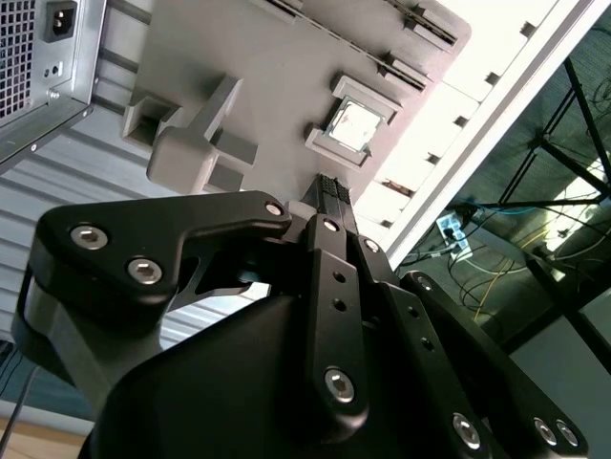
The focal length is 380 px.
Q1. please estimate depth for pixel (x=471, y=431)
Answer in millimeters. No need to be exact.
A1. 67 mm

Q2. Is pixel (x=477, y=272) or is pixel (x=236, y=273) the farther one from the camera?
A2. Pixel (x=477, y=272)

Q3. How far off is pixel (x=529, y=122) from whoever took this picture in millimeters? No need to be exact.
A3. 1176 mm

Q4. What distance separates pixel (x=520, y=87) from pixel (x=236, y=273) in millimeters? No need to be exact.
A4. 310 mm

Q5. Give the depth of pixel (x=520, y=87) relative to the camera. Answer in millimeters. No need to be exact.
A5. 310 mm

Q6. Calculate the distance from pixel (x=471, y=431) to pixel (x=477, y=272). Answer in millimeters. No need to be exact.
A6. 1599 mm

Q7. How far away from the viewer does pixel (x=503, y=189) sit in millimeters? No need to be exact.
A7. 1302 mm

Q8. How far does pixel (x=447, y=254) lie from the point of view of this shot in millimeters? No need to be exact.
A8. 1465 mm

